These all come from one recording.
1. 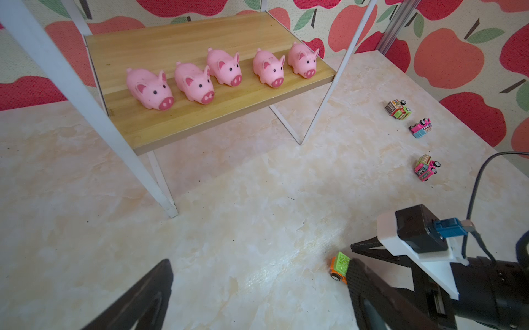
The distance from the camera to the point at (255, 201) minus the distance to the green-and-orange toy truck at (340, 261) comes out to 0.058 m.
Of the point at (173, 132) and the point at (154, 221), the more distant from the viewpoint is the point at (154, 221).
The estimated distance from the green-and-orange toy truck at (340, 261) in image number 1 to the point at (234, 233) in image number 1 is 0.164 m.
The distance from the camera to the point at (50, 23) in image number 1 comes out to 0.308 m.
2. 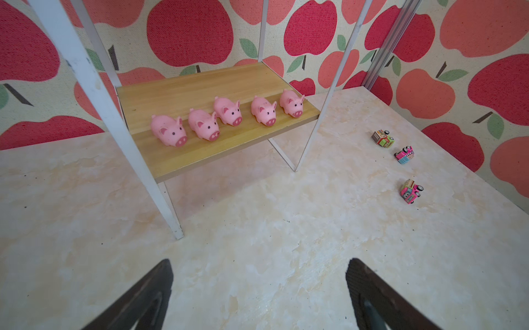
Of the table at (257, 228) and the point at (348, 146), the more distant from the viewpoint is the point at (348, 146).
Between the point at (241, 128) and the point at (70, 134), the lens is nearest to the point at (241, 128).
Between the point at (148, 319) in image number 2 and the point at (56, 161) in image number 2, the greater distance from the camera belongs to the point at (56, 161) in image number 2.
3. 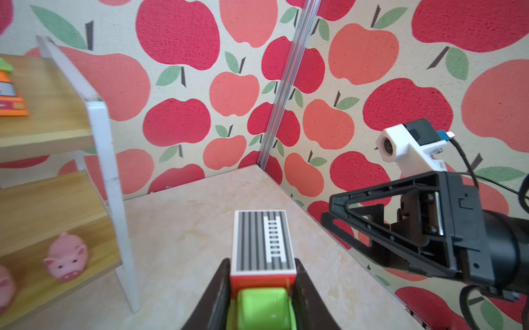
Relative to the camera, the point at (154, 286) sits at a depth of 0.366 m.
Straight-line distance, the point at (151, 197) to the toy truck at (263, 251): 0.548 m.
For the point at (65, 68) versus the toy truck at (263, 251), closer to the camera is the toy truck at (263, 251).
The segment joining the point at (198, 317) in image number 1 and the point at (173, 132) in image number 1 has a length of 0.224 m.
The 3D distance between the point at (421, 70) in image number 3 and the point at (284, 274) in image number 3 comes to 0.560 m.
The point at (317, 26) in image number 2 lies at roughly 0.545 m from the camera.
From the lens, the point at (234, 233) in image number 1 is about 0.298 m away.
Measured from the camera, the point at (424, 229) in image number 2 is 0.404 m away.
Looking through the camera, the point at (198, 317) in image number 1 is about 0.240 m away.
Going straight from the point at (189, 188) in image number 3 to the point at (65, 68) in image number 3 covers 0.451 m.
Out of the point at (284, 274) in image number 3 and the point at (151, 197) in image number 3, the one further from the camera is the point at (151, 197) in image number 3.
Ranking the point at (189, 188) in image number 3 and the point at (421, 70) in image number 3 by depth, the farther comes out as the point at (189, 188) in image number 3.
